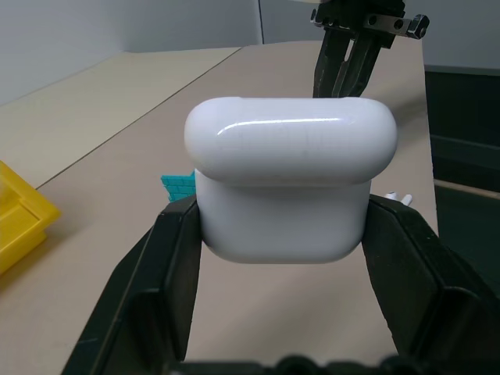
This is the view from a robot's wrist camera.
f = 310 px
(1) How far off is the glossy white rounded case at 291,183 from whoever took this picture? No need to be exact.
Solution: ~7 centimeters
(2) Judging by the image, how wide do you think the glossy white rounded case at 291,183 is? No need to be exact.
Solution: ~5 centimeters
